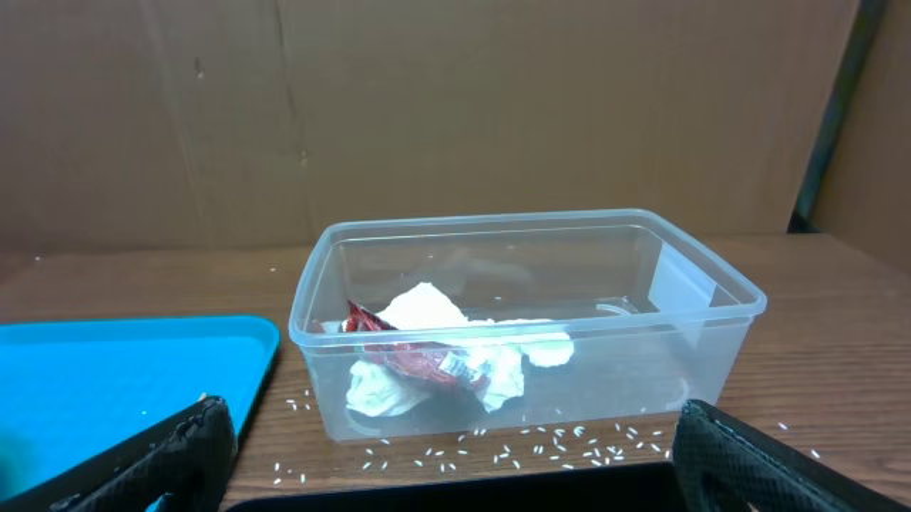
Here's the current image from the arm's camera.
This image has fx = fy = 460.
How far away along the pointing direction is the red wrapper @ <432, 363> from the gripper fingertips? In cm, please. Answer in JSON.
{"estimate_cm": 16.8}

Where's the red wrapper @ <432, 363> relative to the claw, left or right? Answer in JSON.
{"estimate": "left"}

